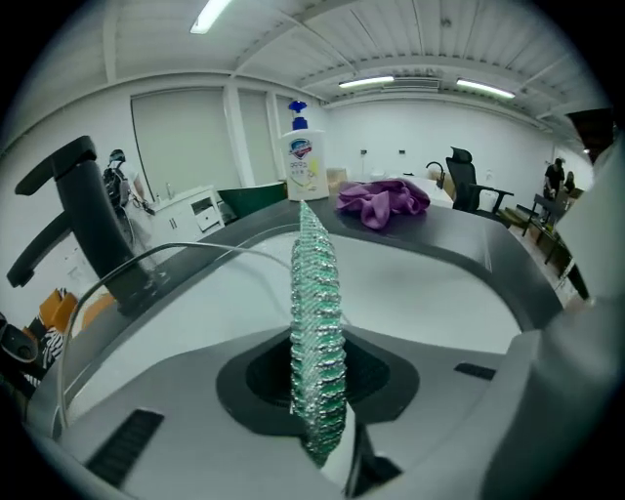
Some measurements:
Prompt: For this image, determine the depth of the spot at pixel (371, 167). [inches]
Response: 152.9 inches

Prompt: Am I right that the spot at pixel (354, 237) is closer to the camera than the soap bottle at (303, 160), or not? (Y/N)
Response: Y

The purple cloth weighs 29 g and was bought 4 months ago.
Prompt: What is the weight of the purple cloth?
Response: It weighs 29 g.

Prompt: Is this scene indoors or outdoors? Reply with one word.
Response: Indoors

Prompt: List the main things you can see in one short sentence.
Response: There is a pump bottle, a purple cloth, a shiny green ridged object, a black tap, an office chair, white cabinets and some people.

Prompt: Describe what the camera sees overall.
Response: A wide fisheye view shows a white-walled room with ceiling lights, with a shiny green and silver ridged object in the middle of the foreground. Behind it, a pump bottle and a purple cloth rest on a dark surface beside a black tap. Further back there are cabinets, an office chair and a few people.

